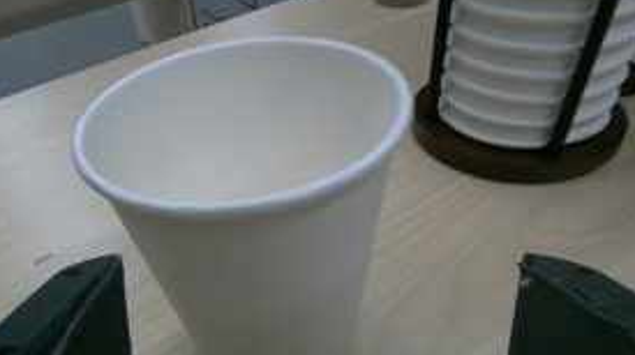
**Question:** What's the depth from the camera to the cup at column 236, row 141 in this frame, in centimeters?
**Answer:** 17.7 cm

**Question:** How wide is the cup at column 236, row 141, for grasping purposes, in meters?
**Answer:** 0.077 m

